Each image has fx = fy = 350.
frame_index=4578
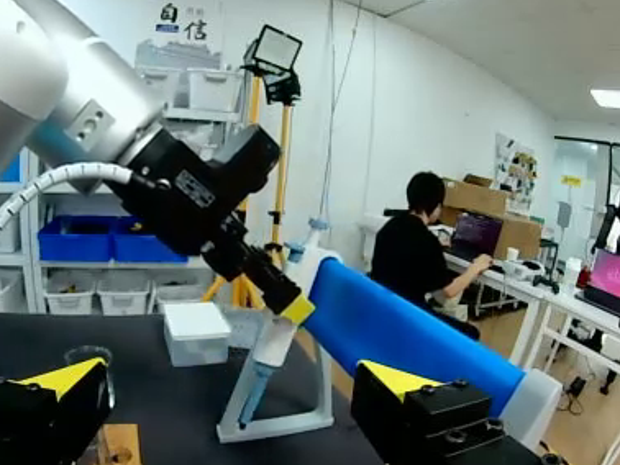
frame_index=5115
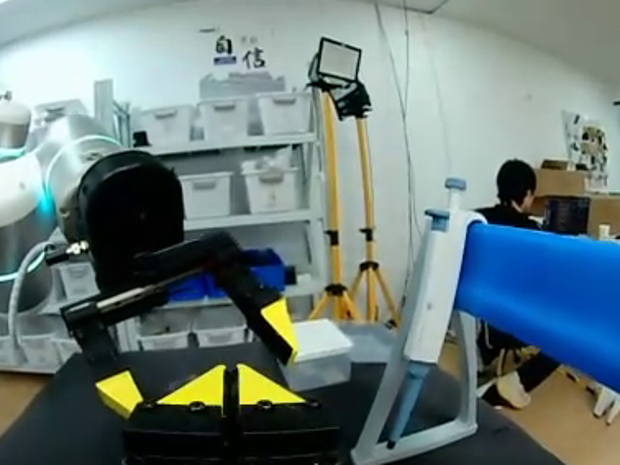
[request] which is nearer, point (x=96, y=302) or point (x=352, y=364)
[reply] Point (x=96, y=302) is in front.
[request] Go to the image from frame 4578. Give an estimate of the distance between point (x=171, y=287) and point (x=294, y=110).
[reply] Roughly 1.56 m.
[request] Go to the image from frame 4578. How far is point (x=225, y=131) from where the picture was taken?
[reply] I'd say 2.13 m.
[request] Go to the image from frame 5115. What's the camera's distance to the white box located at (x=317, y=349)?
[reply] Looks like 0.50 m.
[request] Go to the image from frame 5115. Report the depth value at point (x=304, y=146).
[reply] Its depth is about 2.23 m.
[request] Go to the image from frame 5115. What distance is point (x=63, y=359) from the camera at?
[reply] About 1.55 m.
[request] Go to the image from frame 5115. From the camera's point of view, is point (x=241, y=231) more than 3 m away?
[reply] no
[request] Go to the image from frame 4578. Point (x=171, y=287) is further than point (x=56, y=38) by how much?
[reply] Point (x=171, y=287) sits 1.86 m further back.
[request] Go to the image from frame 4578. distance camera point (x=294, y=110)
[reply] The depth is 2.50 m.
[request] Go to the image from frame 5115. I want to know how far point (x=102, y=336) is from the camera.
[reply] Somewhere near 0.17 m.
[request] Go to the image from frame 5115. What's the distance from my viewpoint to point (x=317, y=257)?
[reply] 2.26 m.
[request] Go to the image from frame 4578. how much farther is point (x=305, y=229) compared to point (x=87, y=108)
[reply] About 2.57 m further away.
